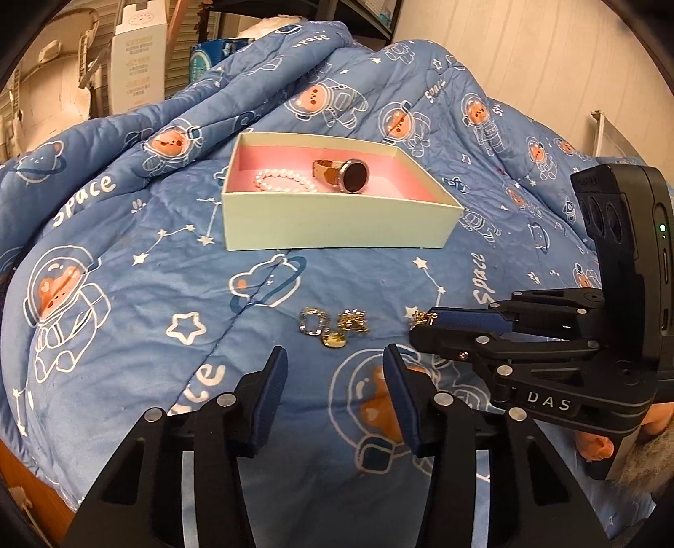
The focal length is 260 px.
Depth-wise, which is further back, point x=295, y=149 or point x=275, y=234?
Point x=295, y=149.
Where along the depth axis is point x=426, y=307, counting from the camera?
Approximately 182 mm.
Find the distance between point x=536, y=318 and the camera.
Approximately 126 mm.
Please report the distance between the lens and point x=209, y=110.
Approximately 230 mm.
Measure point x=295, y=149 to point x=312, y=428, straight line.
Approximately 279 mm.
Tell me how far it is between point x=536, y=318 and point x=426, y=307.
Approximately 82 mm.
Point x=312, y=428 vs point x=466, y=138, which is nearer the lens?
Point x=312, y=428.
